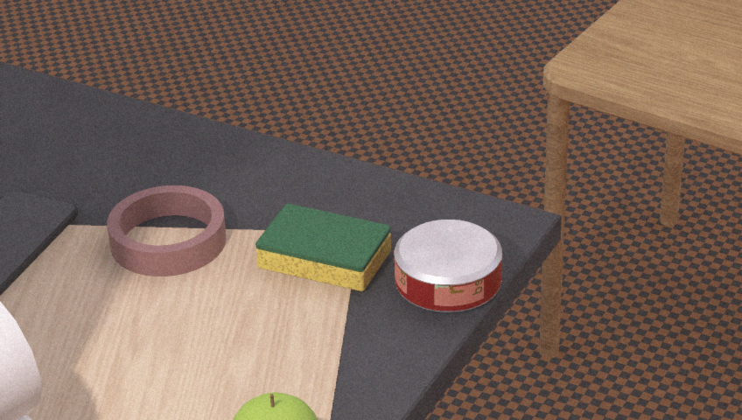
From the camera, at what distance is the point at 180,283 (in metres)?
1.358

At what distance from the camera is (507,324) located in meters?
2.463

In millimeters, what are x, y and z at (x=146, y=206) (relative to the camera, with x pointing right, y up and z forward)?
(-189, 3, 1425)

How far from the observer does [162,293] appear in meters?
1.348

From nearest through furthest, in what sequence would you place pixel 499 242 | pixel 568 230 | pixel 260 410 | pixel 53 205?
pixel 260 410, pixel 499 242, pixel 53 205, pixel 568 230

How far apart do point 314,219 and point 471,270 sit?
0.150 metres

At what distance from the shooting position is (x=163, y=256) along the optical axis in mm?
1355

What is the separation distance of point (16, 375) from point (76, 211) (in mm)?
355

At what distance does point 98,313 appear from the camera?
1329mm

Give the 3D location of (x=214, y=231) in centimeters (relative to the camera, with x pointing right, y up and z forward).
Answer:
(-12.7, -1.7, 137.4)

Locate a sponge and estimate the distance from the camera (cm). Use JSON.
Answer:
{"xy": [324, 247], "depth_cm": 134.9}

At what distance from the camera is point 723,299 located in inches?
98.22

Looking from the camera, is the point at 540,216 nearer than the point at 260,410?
No

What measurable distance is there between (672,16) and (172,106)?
105.6cm

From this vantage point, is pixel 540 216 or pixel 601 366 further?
pixel 601 366

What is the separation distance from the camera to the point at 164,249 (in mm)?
1356

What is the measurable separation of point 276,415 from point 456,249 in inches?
9.99

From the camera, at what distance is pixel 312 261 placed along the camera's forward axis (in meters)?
1.342
